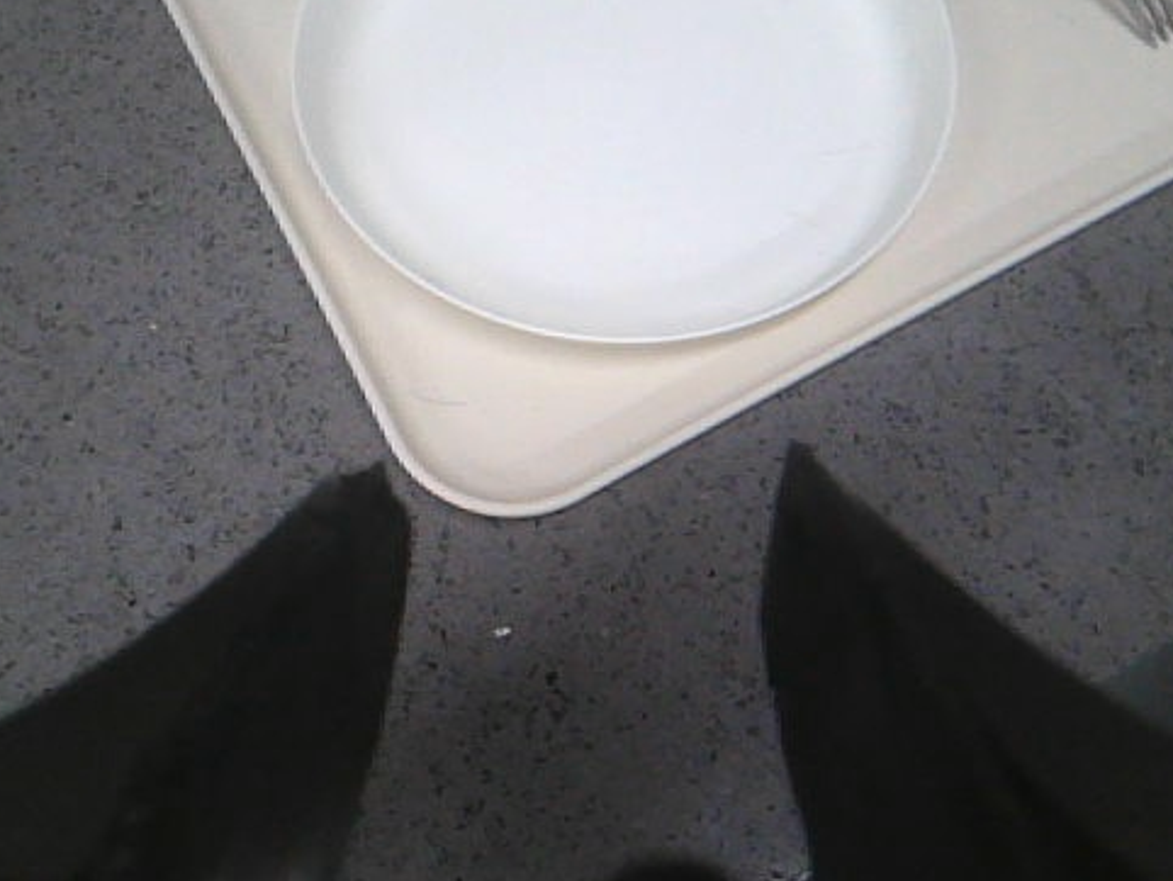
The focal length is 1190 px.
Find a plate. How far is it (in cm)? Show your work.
Pixel: (624, 66)
Edges: (295, 75), (955, 75)
Size in the image = 955 - 295 = 660 px
Physical size ≈ 18.4 cm
Depth = focal length * physical size / size in the image = 1190 * 18.4 / 660 = 33.2 cm
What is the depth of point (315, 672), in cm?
9.7
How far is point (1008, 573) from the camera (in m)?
0.288
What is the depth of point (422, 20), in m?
0.360
